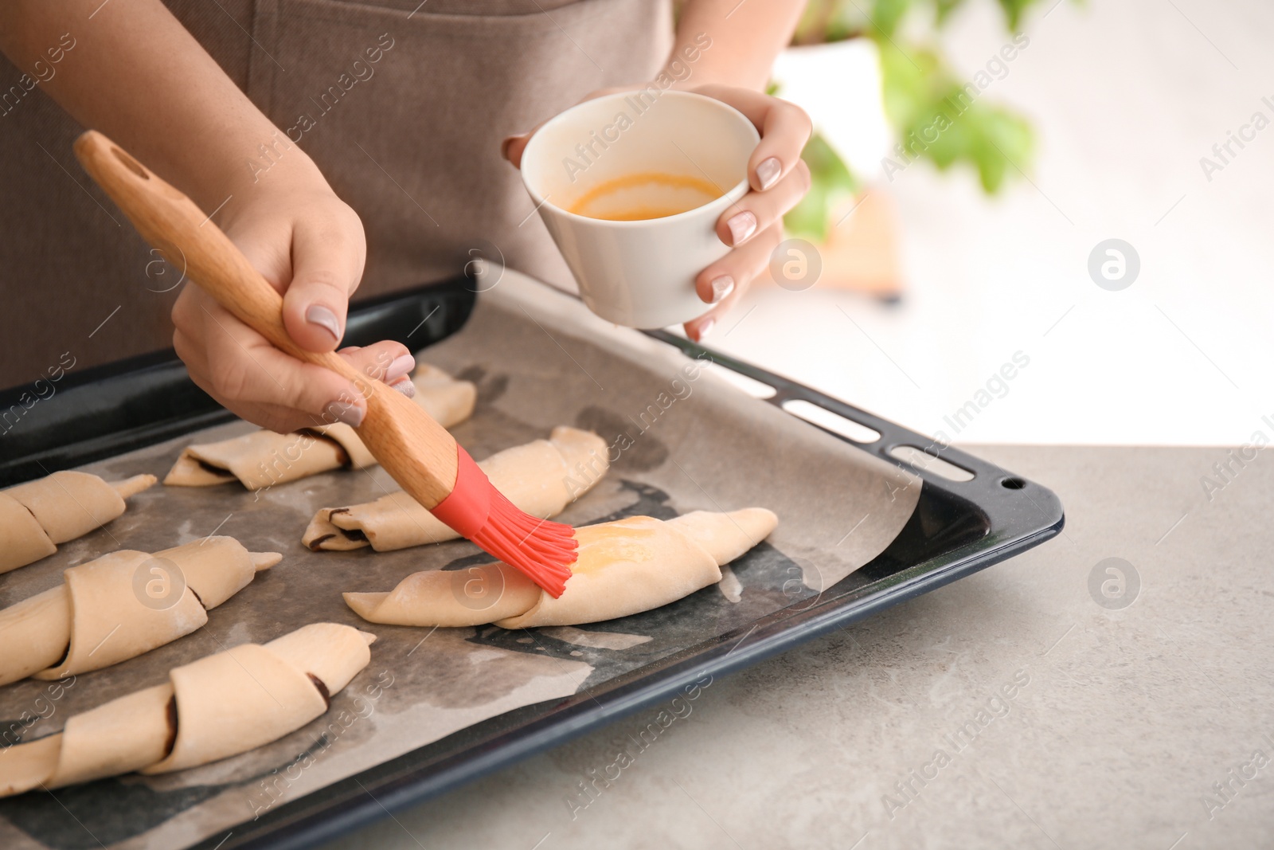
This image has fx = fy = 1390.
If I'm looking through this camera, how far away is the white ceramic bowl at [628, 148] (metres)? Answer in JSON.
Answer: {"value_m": 0.487}
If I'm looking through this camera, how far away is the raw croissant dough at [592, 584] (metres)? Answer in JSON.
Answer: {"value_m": 0.453}
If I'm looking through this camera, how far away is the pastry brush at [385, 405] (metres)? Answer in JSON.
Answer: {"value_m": 0.418}
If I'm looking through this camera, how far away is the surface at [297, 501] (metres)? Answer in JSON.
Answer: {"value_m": 0.521}
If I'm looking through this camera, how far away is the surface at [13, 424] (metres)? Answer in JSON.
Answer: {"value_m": 0.517}
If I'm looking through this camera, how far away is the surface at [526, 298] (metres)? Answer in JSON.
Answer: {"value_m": 0.628}
